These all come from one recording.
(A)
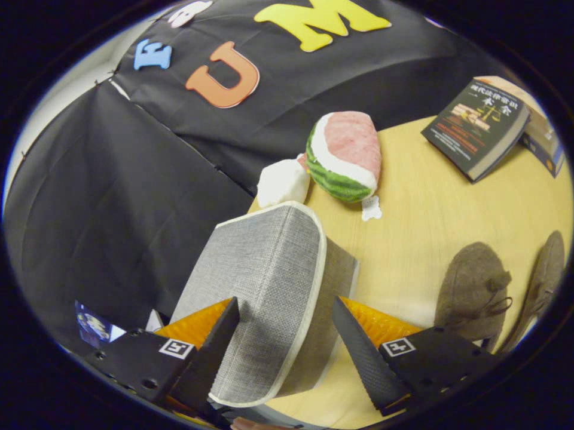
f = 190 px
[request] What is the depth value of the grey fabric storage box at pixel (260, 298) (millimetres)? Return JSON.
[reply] {"answer_mm": 137}
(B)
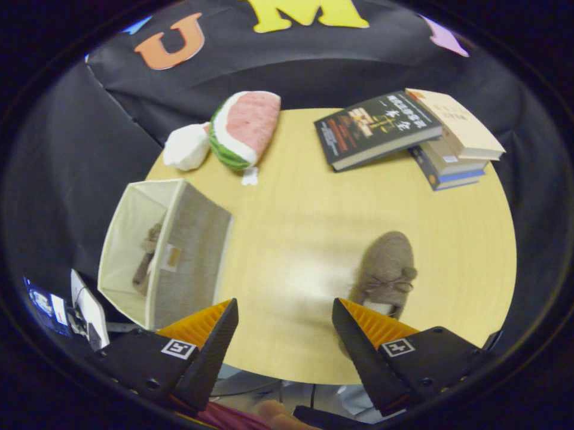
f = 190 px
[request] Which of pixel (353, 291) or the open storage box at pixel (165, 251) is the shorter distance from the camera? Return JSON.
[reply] {"answer": "open storage box at pixel (165, 251)"}
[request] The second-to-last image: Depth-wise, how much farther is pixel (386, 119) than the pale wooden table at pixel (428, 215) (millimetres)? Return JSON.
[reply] {"answer_mm": 248}
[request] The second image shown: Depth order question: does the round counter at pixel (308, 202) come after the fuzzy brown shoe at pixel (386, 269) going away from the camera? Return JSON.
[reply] {"answer": true}
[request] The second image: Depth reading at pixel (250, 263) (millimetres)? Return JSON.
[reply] {"answer_mm": 345}
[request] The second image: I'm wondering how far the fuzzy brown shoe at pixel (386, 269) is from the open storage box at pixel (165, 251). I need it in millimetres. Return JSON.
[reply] {"answer_mm": 291}
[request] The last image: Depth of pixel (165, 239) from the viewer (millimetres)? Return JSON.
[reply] {"answer_mm": 224}
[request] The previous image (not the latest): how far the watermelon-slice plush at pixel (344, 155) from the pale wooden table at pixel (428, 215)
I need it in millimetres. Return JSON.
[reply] {"answer_mm": 181}
